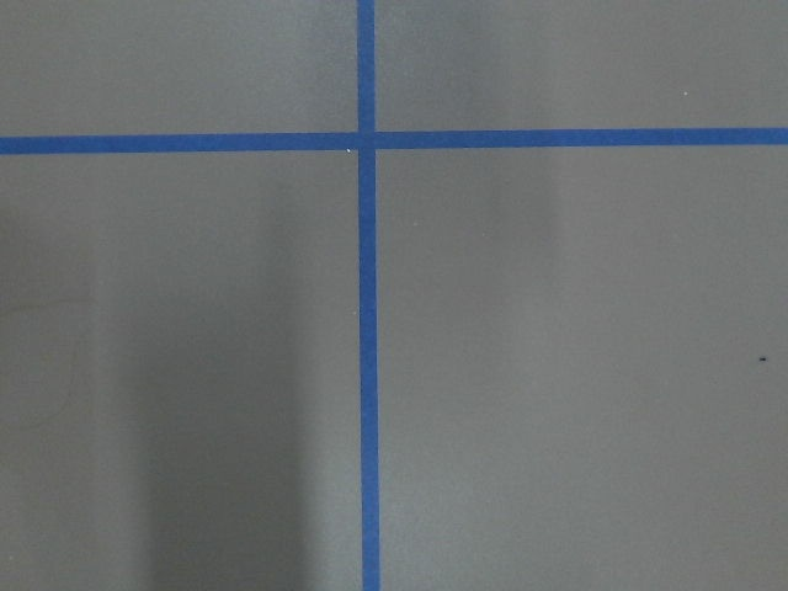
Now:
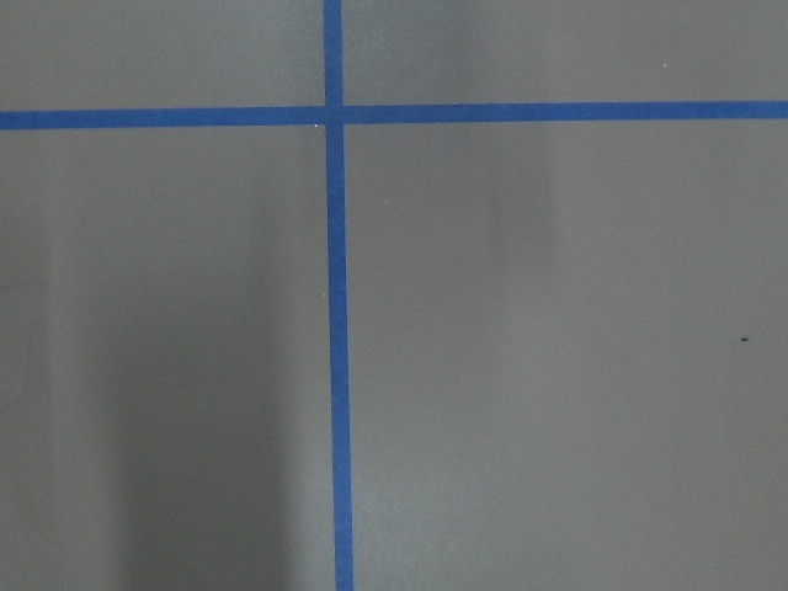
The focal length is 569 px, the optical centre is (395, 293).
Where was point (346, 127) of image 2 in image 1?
[378, 152]
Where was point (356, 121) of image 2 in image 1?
[387, 146]
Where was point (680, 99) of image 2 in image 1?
[700, 126]
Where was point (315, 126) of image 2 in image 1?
[349, 151]
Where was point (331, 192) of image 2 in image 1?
[363, 214]
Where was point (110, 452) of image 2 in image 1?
[148, 461]
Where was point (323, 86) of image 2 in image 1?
[356, 113]
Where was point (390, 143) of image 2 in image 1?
[420, 167]
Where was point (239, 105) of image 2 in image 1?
[276, 131]
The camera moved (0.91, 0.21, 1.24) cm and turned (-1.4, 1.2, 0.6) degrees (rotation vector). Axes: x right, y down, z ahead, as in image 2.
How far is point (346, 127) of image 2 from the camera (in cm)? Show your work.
Match in image 1: (378, 152)
Lens distortion: small
Corrected for the turn = (378, 152) rotated by (1.4, -1.2, -0.6) degrees = (364, 137)
Disparity in x = 364 − 346 = 18 px
Pixels from centre = 364 − 395 = -31 px
Depth = (focal length × move right − pixels from centre × move ahead) ÷ disparity = (569 × 0.91 − (-31) × 1.24) ÷ 18 = (517.79 − (-38.44)) ÷ 18 = 556.23 ÷ 18 = 30.9 cm
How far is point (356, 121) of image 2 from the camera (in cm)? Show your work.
Match in image 1: (387, 146)
Lens distortion: small
Corrected for the turn = (387, 146) rotated by (1.4, -1.2, -0.6) degrees = (373, 131)
Disparity in x = 373 − 356 = 17 px
Pixels from centre = 373 − 395 = -22 px
Depth = (focal length × move right − pixels from centre × move ahead) ÷ disparity = (569 × 0.91 − (-22) × 1.24) ÷ 17 = (517.79 − (-27.28)) ÷ 17 = 545.07 ÷ 17 = 32.1 cm
